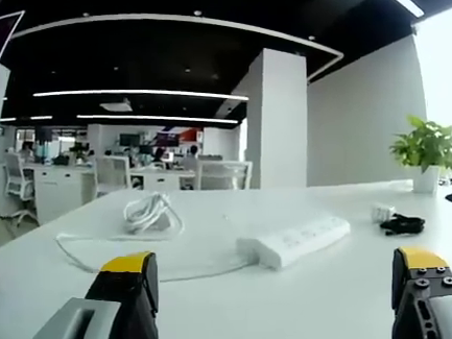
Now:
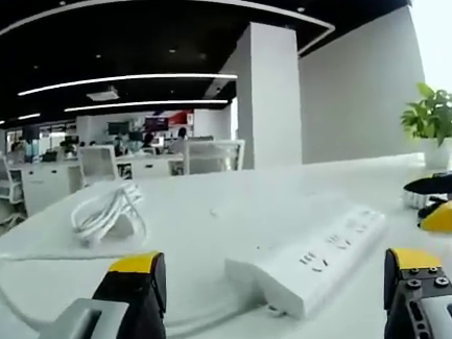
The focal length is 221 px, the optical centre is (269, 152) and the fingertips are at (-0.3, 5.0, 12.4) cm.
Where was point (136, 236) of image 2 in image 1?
[172, 228]
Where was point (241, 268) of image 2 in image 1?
[247, 240]
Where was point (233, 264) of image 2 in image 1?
[242, 241]
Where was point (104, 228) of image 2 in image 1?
[150, 221]
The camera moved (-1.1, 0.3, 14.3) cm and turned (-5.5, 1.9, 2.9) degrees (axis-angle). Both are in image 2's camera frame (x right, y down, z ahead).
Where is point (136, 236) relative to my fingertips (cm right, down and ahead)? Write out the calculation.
Same point in image 1: (172, 228)
Lens distortion: too large to triangulate
Depth by eye ~ 25.6 cm
Right of the camera ~ -19.0 cm
Down from the camera ~ 11.9 cm
From the fingertips = (right, down, depth) - fingertips = (-19.0, 11.9, 25.6) - (-0.3, 5.0, 12.4) = (-18.7, 6.9, 13.2) cm
Would the fingertips close on that exact spot? no
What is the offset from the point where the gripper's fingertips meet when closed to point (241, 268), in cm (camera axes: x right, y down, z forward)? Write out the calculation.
Same point in image 1: (247, 240)
Lens distortion: significant, but it mostly cancels in the depth
Corrected for the turn = (247, 240) rotated by (5.5, -1.9, -2.9) degrees = (244, 218)
Shift in y = 218 - 268 = -50 px
Pixels from centre = 218 - 152 = 66 px
Depth = (focal length * move down - pixels from centre * move ahead) / shift = (221 * 0.3 - 66 * 14.3) / (-50) = (66.3 - 943.8) / (-50) = -877.5 / (-50) = 17.6 cm
Right of the camera ~ -2.5 cm
Down from the camera ~ 10.3 cm
From the fingertips = (right, down, depth) - fingertips = (-2.5, 10.3, 17.6) - (-0.3, 5.0, 12.4) = (-2.2, 5.3, 5.2) cm
Would the fingertips close on that exact spot? no
